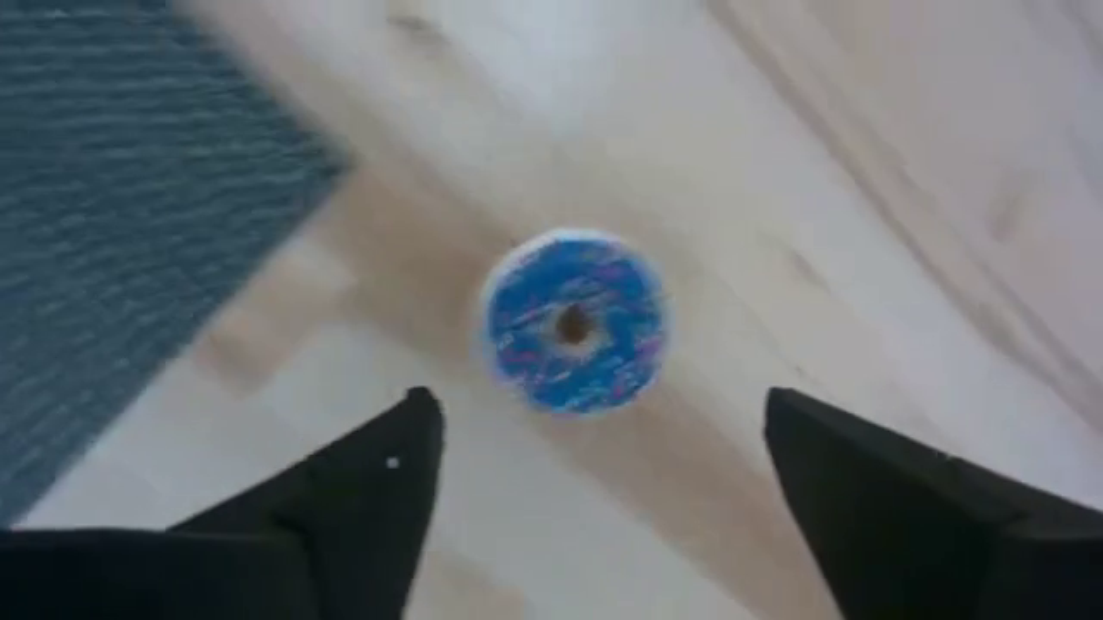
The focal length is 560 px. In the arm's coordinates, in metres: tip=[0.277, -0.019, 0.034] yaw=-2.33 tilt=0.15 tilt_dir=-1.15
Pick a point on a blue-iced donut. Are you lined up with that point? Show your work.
Blue-iced donut: pixel (573, 324)
Where the gripper would land: (587, 359)
Offset right in the image: about -0.004 m
Offset up in the image: about 0.009 m
Image right, in the arm's axes = (cos(yaw), sin(yaw)) = (cos(-2.33), sin(-2.33)) = (-0.688, -0.725)
Image up, in the arm's axes = (-sin(yaw), cos(yaw)) = (0.725, -0.688)
Move = offset right * image right + offset up * image up = -0.004 * (-0.688, -0.725) + 0.009 * (0.725, -0.688) = (0.009, -0.003) m
New position = tip + move = (0.277, -0.019) + (0.009, -0.003) = (0.286, -0.022) m
Length of the move = sqrt(0.009^2 + (-0.003)^2) = 0.009 m
Lined up (within 0.02 m)? 0.009 < 0.02, so yes
